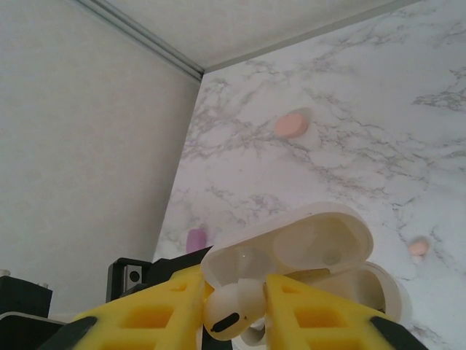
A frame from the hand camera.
Find the gripper displacement, left-right and up-down in the camera view, that aligns it with the lid at (319,236). Use cm. Answer in a sentence.
The gripper is lined up with the lid at (319,236) once it moves 2.6 cm to the right and 1.8 cm up.
